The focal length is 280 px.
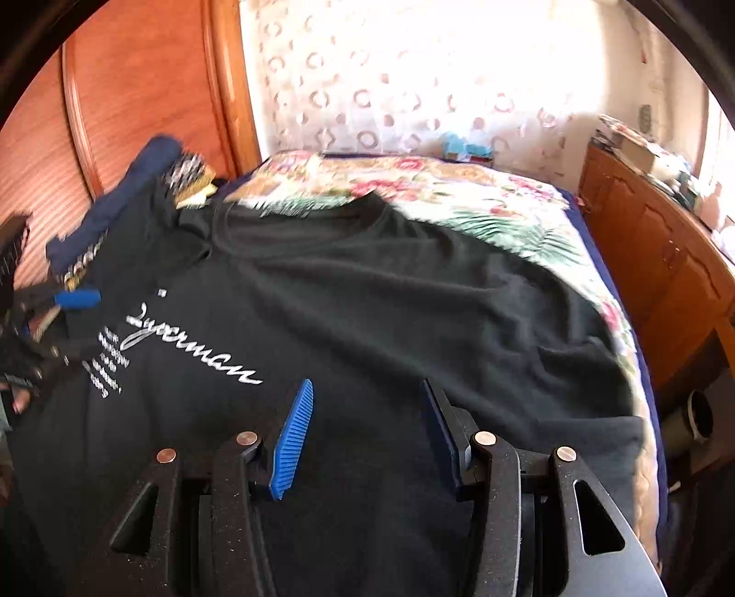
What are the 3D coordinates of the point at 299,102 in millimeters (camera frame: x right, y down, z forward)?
(-466, -1477, 1554)

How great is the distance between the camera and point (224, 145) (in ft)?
3.288

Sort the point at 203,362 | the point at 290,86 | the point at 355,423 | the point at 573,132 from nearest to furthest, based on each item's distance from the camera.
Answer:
the point at 355,423
the point at 203,362
the point at 573,132
the point at 290,86

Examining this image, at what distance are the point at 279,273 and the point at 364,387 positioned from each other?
13.4 cm

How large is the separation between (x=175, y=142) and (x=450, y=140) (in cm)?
166.5

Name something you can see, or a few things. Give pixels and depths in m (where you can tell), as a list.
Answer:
- wooden cabinet (656, 257)
- floral bedspread (436, 184): 0.989 m
- wooden wardrobe (138, 101)

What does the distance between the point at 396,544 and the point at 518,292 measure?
0.188 meters

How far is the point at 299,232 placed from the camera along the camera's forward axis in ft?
0.927

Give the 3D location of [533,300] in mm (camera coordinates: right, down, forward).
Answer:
(126, -9, 188)

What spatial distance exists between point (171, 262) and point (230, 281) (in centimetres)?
10.9

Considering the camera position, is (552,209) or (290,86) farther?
(290,86)

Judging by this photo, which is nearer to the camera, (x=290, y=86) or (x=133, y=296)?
(x=133, y=296)

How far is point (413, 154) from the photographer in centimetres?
167.8

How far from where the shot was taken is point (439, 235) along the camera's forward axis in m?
0.241

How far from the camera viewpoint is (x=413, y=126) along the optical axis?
1.530 metres

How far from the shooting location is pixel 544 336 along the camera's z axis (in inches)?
6.55

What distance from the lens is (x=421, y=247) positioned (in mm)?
242

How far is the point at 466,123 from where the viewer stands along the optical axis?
1.415 meters
